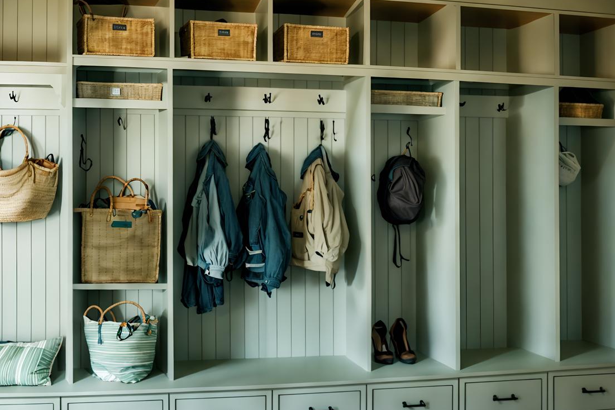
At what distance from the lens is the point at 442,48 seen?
12.2ft

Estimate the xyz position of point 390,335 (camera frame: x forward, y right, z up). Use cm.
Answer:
(389, 49, -78)

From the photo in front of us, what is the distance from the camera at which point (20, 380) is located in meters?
3.13

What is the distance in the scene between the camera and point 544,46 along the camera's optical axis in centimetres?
383

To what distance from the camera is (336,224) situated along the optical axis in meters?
3.55

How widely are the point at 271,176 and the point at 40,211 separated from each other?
4.08 ft

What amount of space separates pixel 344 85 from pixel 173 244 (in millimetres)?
1366

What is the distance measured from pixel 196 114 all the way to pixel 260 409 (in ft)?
5.33

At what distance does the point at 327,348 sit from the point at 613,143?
216cm

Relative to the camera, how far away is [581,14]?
12.6ft

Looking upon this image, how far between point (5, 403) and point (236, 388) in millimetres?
1108

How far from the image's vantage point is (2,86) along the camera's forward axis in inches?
131

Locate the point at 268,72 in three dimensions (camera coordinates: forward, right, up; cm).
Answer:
(336, -21, 70)

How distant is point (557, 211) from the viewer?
3.77m

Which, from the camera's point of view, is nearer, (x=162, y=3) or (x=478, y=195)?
(x=162, y=3)

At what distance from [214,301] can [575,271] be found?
2.37 metres

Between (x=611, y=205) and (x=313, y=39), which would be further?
(x=611, y=205)

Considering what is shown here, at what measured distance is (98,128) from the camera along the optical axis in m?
3.49

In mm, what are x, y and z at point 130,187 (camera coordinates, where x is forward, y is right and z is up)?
(3469, -964, 96)

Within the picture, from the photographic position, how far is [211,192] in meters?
3.42
